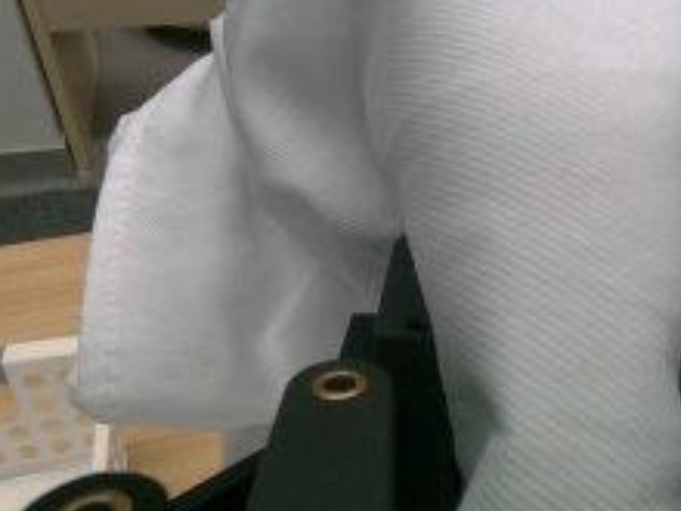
**Question:** Find the distance between the spot at <199, 444> and the camera. Answer in meters. Roughly is fine. Leave out the unit.
**Answer:** 0.37

**Question:** closer to camera: the spot at <472, 113> or the spot at <162, 82>?
**Answer:** spot at <472, 113>

**Question:** Does the gap between the lens and the spot at <614, 69> exceed 0.1 meters? Return a boolean.
**Answer:** False

**Question:** farther from camera: the spot at <577, 332> than the spot at <184, 165>? Return a boolean.
**Answer:** False

**Question:** Work out how far the spot at <131, 38> is from the camera's viewpoint. Answer in meters. Roughly is fine. Leave out the unit.
**Answer:** 2.15

